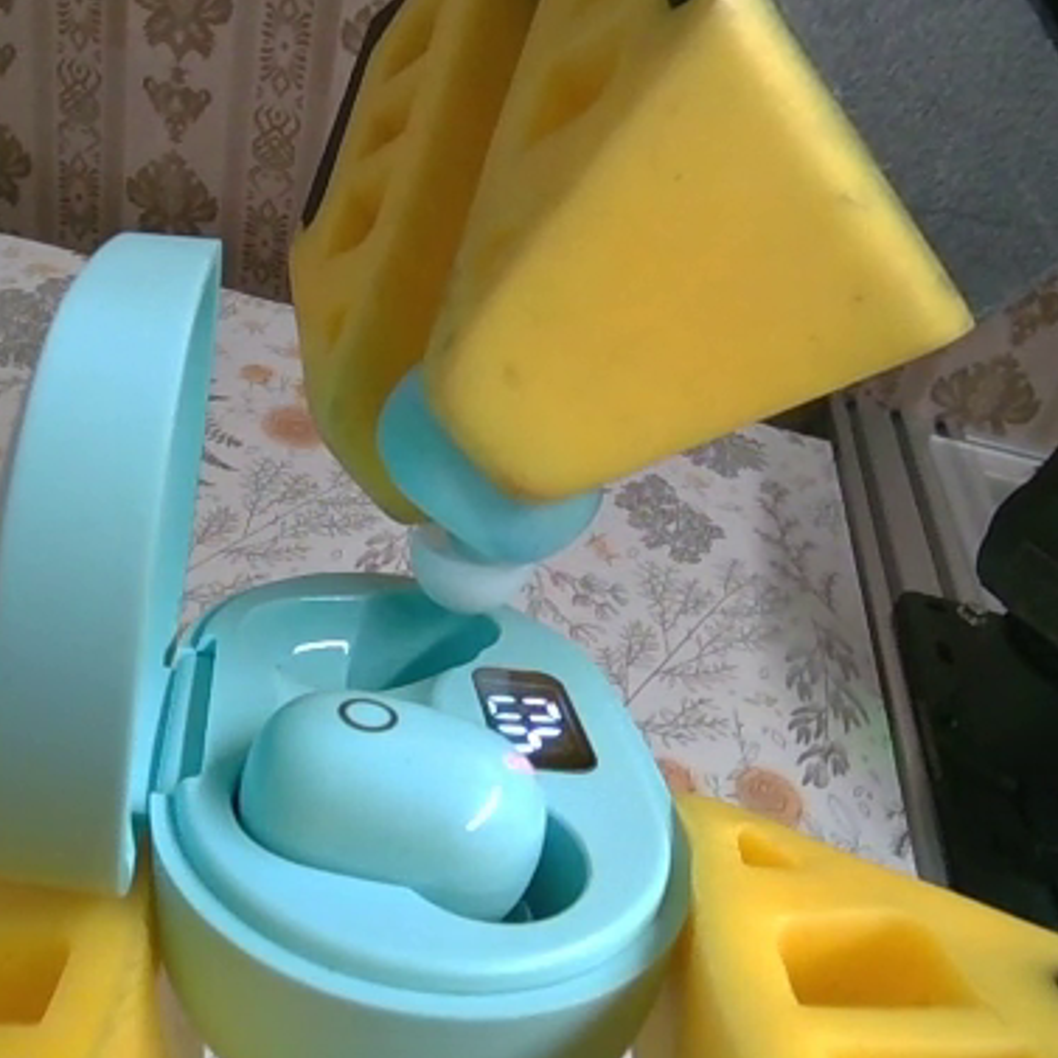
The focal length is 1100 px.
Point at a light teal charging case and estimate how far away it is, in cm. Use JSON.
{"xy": [374, 1008], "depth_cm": 6.2}
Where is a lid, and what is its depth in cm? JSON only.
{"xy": [82, 599], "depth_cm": 5.9}
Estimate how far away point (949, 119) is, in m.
0.087
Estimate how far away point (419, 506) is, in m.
0.095
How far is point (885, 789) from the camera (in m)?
0.449
